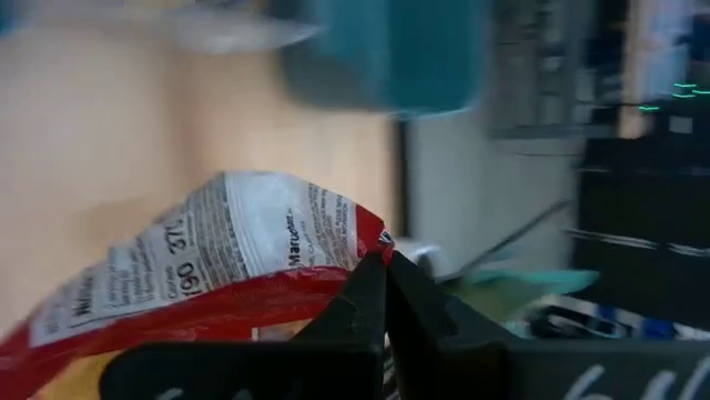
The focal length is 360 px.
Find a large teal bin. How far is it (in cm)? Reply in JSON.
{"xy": [393, 60], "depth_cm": 41.9}
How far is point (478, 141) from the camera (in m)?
2.264
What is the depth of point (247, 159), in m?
0.313
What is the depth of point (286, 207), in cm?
12.2
